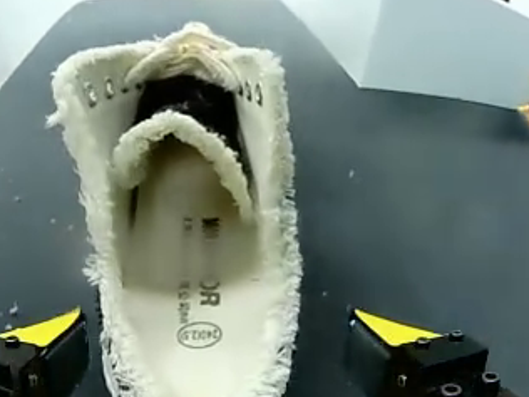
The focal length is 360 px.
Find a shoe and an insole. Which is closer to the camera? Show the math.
Shoe: pixel (173, 228), depth ≈ 16.4 cm
Insole: pixel (195, 299), depth ≈ 14.2 cm
Comparison: 14.2 < 16.4
Closer: insole
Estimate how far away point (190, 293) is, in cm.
14.4
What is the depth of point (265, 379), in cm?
10.0
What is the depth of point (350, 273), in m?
0.183
